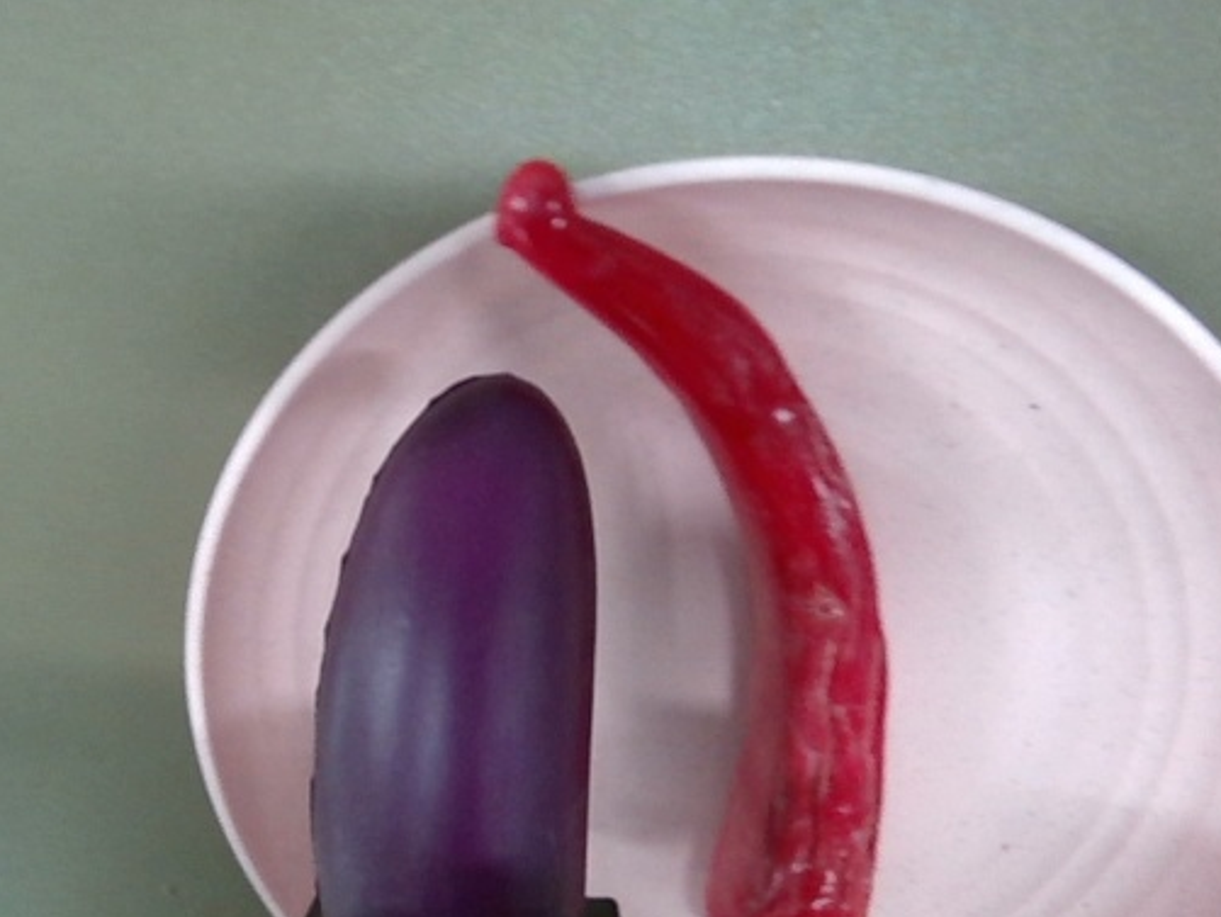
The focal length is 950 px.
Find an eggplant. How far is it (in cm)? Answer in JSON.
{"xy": [453, 696], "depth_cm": 11.7}
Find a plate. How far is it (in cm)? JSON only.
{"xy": [1068, 460], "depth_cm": 15.6}
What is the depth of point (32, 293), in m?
0.180
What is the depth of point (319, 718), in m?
0.131
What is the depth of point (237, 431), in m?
0.185
